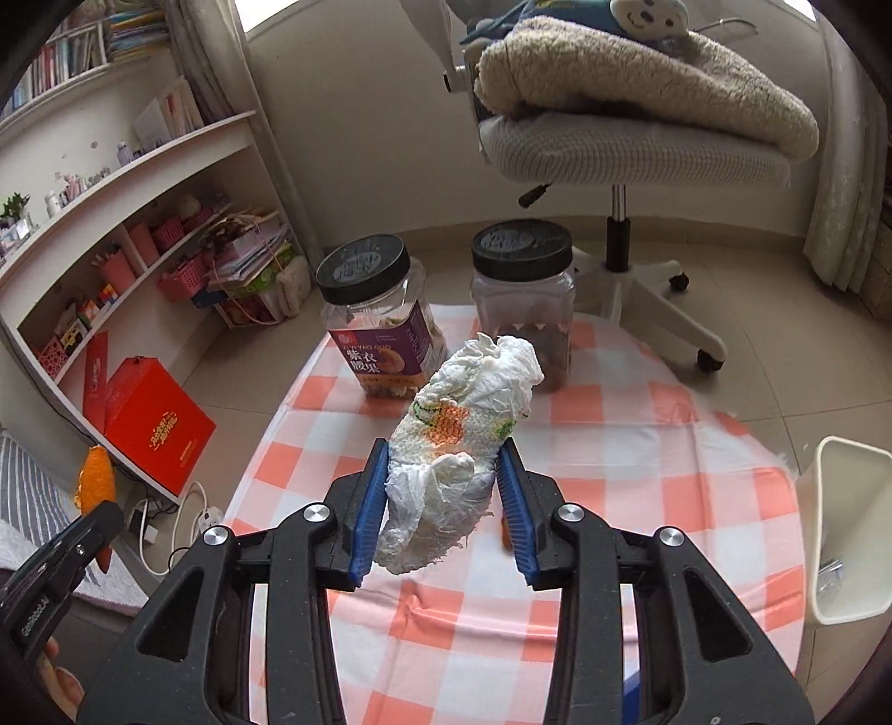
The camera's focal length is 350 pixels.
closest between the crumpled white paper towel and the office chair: the crumpled white paper towel
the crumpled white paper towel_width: 1.4 inches
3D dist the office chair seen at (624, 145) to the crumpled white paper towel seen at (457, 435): 13.2 inches
